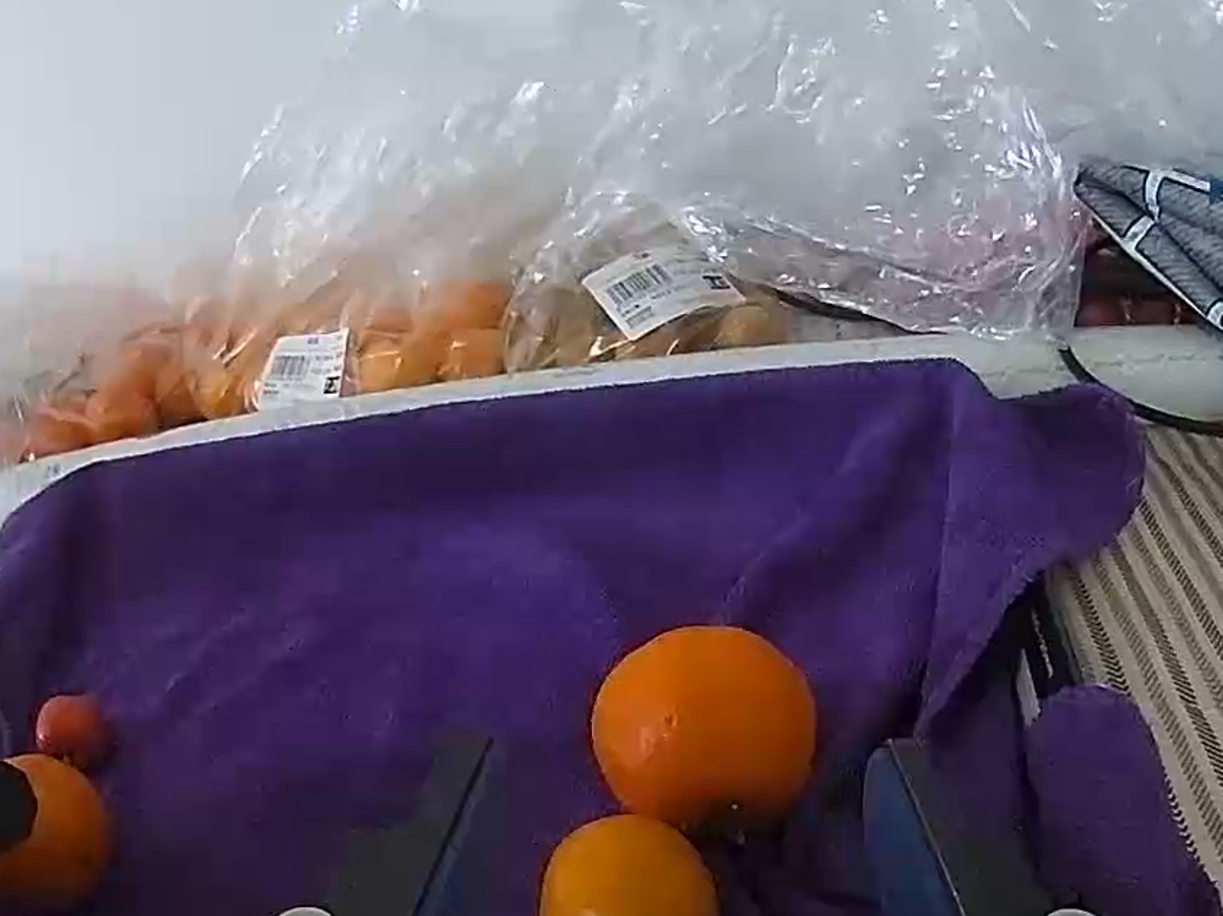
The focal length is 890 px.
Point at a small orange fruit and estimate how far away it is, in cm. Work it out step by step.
Location: (707, 719)
Edge pixels: (592, 727), (814, 727)
Size in the image = 814 - 592 = 222 px
True size: about 4.1 cm
Distance = focal length * true size / size in the image = 890 * 4.1 / 222 = 16.4 cm
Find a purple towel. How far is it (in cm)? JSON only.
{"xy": [280, 615], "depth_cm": 25.5}
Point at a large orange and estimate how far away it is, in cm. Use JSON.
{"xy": [55, 870], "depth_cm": 16.8}
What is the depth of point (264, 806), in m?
0.20
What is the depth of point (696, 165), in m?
0.32
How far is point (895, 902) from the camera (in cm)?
9.9
